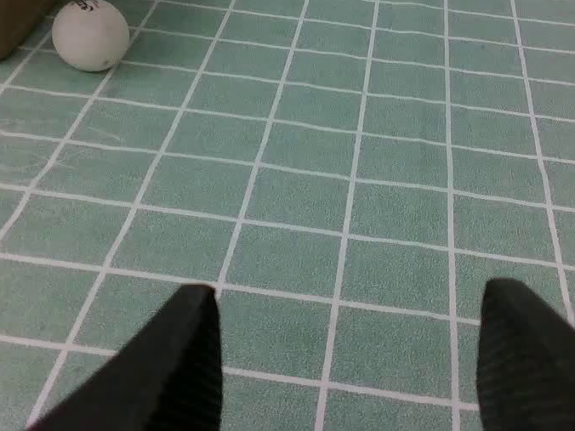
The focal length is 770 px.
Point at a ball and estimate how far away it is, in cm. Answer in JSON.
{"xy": [93, 36], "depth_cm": 42.0}
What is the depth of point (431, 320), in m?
0.314
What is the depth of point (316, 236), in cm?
34.6
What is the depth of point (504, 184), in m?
0.389
